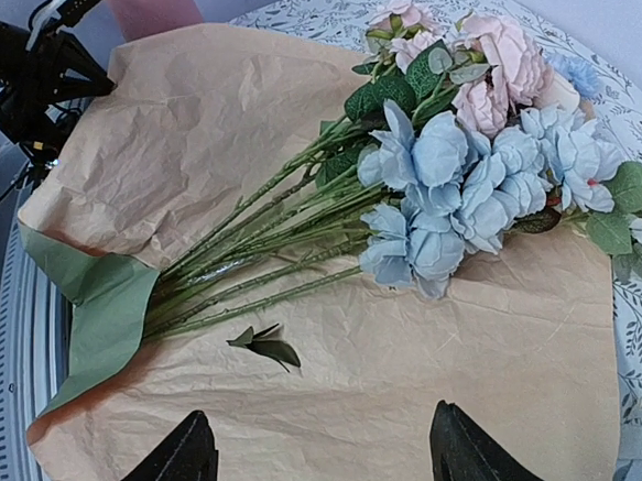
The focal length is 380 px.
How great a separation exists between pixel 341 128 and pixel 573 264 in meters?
0.217

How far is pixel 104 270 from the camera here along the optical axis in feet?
1.029

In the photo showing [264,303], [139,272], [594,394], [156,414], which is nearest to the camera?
[594,394]

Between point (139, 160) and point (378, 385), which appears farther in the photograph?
point (139, 160)

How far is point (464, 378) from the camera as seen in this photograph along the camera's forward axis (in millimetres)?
217

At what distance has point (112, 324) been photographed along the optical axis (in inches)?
11.56

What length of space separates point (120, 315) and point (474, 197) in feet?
0.963

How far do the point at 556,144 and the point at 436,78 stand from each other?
10.1 centimetres

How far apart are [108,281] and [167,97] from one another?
190mm

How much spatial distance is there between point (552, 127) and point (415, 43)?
13.4cm

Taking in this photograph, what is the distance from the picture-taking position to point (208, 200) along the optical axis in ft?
1.136

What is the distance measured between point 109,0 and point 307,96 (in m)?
0.317

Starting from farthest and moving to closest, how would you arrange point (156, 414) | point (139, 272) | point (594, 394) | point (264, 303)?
point (139, 272) > point (264, 303) > point (156, 414) > point (594, 394)

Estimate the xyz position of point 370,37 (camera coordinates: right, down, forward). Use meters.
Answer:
(0.050, -0.203, 0.338)

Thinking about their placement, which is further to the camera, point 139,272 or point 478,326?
point 139,272

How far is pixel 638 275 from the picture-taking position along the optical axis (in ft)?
0.730

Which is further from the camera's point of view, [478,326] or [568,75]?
[568,75]

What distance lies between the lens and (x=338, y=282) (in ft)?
0.919

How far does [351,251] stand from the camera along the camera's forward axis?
291 millimetres

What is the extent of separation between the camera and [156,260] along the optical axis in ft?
1.076

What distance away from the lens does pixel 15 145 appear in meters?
0.592

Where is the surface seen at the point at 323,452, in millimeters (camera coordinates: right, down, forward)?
(1, 112, 177)

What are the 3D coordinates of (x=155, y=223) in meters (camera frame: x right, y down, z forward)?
(-0.158, -0.016, 0.336)
